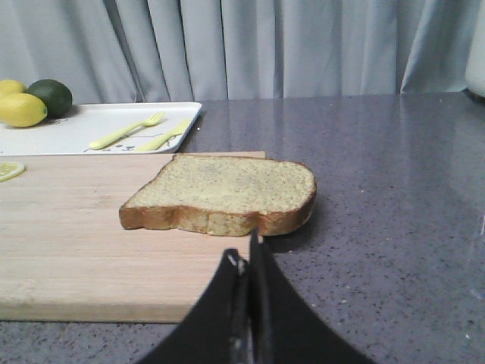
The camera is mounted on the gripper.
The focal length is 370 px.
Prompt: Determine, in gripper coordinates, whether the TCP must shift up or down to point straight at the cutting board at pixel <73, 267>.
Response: In the end effector's frame, the vertical direction toward the cutting board at pixel <73, 267> is down.

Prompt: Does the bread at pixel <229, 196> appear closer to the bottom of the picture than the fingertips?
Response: No.

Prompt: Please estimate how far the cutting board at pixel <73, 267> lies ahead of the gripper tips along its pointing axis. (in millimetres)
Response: The cutting board at pixel <73, 267> is 111 millimetres ahead.

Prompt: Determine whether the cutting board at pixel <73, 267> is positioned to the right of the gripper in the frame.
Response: No.

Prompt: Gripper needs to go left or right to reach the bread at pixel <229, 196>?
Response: Easy: left.

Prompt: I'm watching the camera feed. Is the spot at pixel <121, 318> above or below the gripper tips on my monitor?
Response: The spot at pixel <121, 318> appears below the gripper tips in the picture.

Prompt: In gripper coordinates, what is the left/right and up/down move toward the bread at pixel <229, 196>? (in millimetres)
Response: The sideways and vertical offset from the gripper's axis to the bread at pixel <229, 196> is 12 millimetres left and 48 millimetres down.

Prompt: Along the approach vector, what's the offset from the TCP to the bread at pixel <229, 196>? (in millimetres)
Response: Estimated 167 millimetres.

